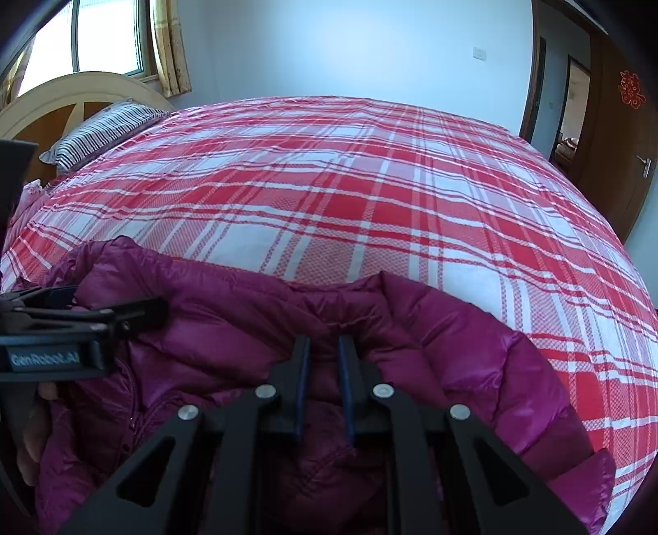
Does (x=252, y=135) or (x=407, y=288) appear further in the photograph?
(x=252, y=135)

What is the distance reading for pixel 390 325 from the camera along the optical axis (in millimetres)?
109

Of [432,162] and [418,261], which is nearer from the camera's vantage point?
[418,261]

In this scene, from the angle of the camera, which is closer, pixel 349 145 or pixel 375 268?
pixel 375 268

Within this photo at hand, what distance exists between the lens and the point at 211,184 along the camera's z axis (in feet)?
0.810

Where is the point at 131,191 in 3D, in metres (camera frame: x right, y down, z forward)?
(-0.281, -0.134, 0.278)

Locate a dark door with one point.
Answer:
(617,136)

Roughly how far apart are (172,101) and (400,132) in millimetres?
1606

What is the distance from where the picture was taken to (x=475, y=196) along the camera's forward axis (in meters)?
0.227

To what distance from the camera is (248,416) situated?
61 mm

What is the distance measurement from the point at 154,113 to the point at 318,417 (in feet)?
4.412

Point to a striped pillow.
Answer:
(103, 132)

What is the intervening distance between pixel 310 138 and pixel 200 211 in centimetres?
22.6

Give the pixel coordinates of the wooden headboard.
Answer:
(62, 91)

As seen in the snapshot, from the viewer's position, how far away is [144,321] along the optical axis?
0.106m

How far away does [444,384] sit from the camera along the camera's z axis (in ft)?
0.299

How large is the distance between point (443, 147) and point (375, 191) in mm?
240

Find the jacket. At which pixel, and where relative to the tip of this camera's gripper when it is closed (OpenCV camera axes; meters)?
(452,350), offset (0.057, -0.006, -0.032)

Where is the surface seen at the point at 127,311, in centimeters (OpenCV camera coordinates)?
(-9.6, 1.5, 9.7)

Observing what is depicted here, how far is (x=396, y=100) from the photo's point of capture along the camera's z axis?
135.0 centimetres

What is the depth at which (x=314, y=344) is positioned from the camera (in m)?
0.110
